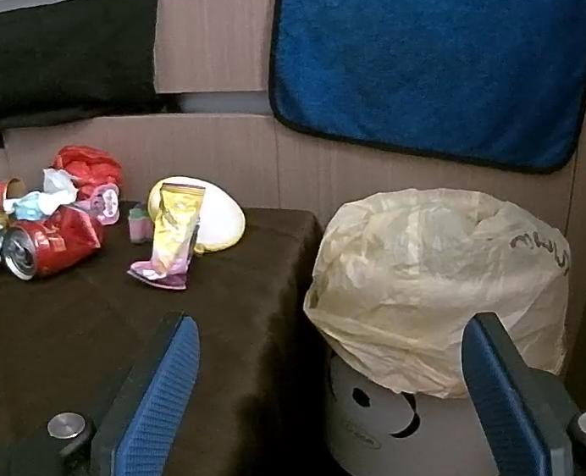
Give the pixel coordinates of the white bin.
(421, 437)
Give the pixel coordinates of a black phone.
I don't see a black phone.
